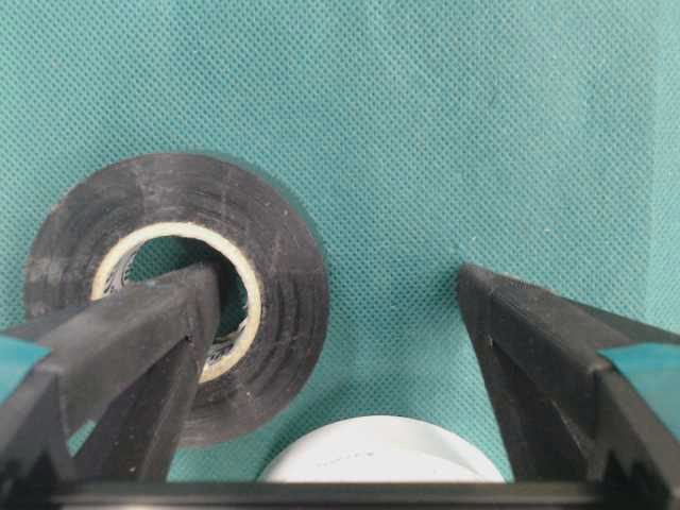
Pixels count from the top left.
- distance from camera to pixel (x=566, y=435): 12.6 cm.
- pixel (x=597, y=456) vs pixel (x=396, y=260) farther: Pixel (x=396, y=260).
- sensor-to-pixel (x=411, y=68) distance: 15.9 cm.
